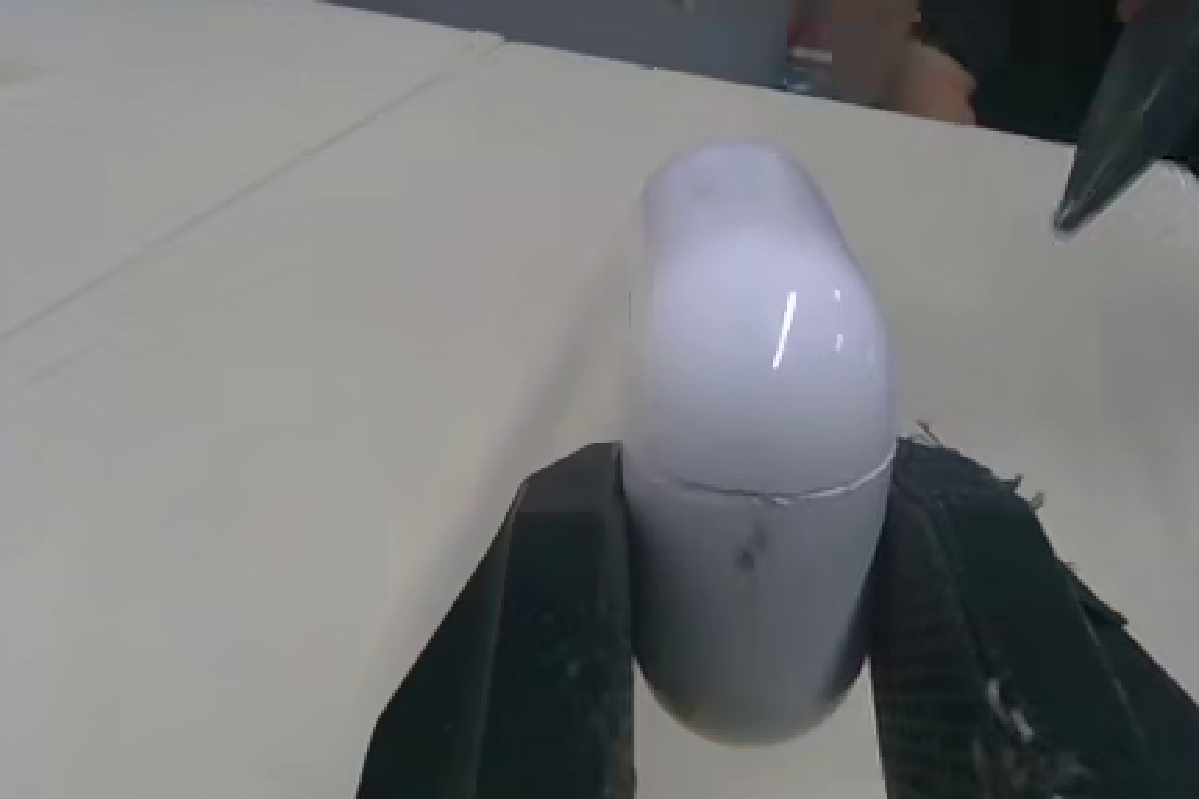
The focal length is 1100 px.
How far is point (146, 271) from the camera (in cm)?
34.8
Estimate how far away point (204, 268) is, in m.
0.35
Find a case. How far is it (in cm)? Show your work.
Pixel: (760, 418)
Edges: (624, 434), (893, 455)
Span in pixels = √((893 - 624)² + (455 - 434)²) = 270 px
Real span ≈ 1.9 cm
Distance = focal length × real span / span in pixels = 1100 × 1.9 / 270 = 7.7 cm
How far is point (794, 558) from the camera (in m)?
0.08
